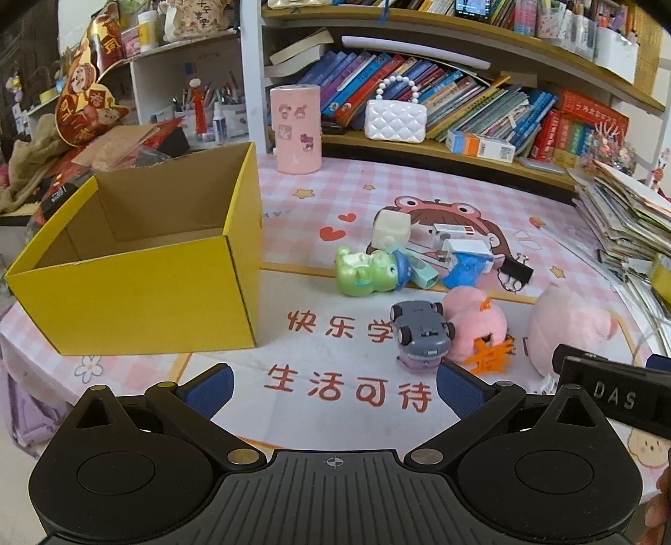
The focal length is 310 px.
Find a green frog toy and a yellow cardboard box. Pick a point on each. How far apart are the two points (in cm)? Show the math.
Green frog toy: at (362, 273), depth ≈ 29.8 cm
Yellow cardboard box: at (147, 262), depth ≈ 18.9 cm
Difference across the image ≈ 15.6 cm
Depth difference = 29.8 − 18.9 = 10.9 cm
Distance = √(difference across the image² + depth difference²) = √(15.6² + 10.9²) = 19.0 cm
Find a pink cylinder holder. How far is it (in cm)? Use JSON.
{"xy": [294, 105], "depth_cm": 45.6}
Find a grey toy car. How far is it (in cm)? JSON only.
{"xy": [425, 336], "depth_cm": 22.4}
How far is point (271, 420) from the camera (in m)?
0.221
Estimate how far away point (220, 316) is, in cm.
23.5
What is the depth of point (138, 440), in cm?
5.8
